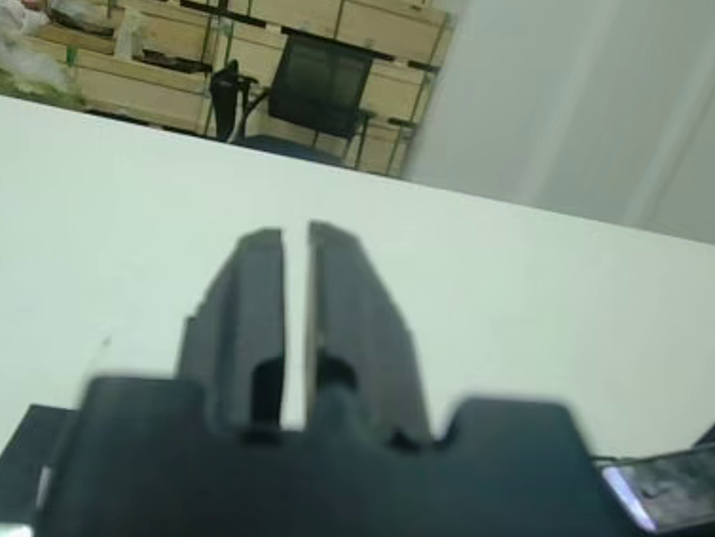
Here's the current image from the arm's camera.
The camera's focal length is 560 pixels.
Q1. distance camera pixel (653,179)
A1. about 2.95 metres

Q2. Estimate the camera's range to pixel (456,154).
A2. about 2.83 metres

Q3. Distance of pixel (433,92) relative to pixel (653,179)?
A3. about 1.17 metres

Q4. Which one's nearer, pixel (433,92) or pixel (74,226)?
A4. pixel (74,226)

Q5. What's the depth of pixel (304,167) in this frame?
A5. about 0.65 metres

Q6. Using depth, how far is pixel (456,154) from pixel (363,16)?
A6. about 0.78 metres

